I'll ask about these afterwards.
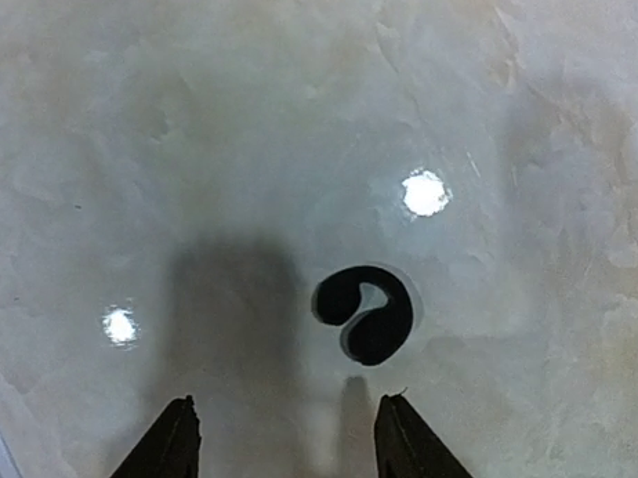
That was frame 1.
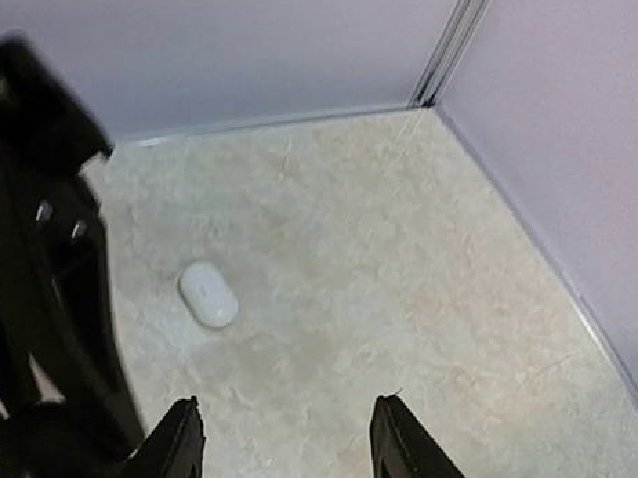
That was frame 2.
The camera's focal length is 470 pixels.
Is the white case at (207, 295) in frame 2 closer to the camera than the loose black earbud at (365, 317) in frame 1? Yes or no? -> no
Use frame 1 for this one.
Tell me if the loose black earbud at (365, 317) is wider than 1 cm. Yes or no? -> yes
